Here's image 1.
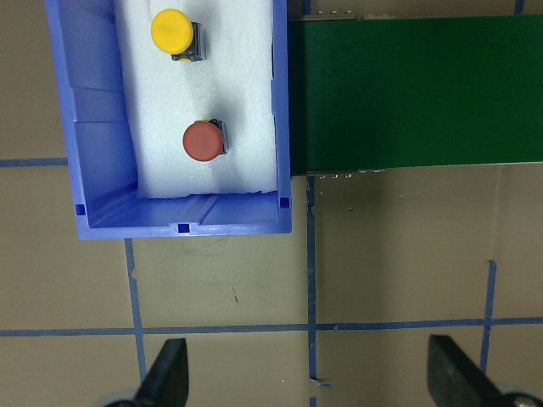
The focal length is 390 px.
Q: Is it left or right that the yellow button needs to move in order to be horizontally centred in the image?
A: right
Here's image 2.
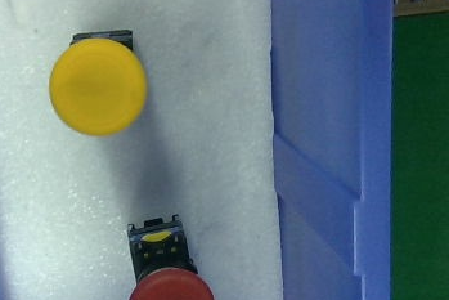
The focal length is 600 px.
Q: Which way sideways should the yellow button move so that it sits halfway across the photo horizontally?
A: right
